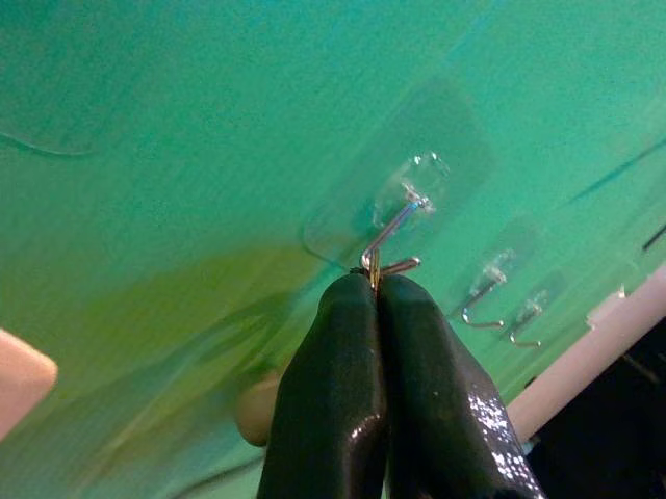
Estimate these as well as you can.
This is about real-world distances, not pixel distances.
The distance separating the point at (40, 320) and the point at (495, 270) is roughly 7 inches.
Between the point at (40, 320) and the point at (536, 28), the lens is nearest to the point at (40, 320).
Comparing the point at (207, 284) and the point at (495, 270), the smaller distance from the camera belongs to the point at (207, 284).
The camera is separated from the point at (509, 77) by 5 inches.
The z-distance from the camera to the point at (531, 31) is 4 inches.
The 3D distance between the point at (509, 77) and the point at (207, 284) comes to 4 inches.
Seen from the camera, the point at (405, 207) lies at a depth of 5 inches.
